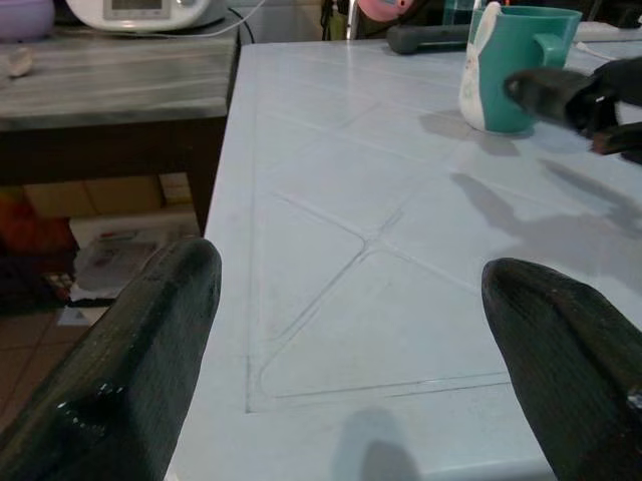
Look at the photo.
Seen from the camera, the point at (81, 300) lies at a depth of 33.8 in.
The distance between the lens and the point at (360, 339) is 7.2 in.
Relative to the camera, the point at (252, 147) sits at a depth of 14.0 in.
